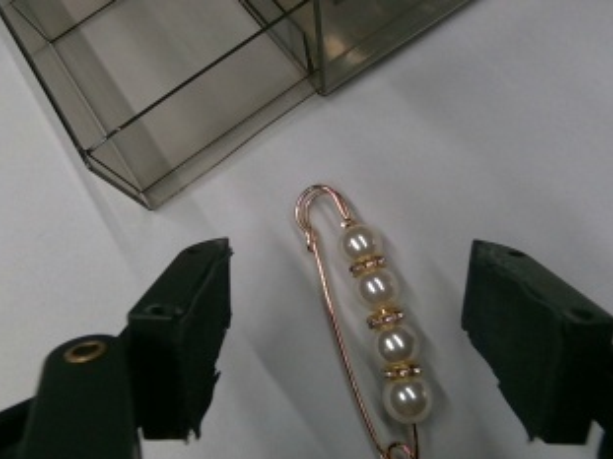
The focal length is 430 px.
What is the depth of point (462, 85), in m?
0.131
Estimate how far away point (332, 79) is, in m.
0.127
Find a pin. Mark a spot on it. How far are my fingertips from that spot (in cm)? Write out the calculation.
Where the fingertips would meet: at (338, 261), depth ≈ 11.2 cm
Pin: at (408, 402), depth ≈ 10.2 cm
Forward = object depth − fingertip depth = 10.2 − 11.2 = -1.0 cm
Right of the fingertips ≈ 1.6 cm
Down from the fingertips ≈ 3.3 cm
Total distance = √(forward² + right² + down²) = √((-1.0)² + 1.6² + 3.3²) = 3.8 cm
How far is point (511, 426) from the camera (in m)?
0.101
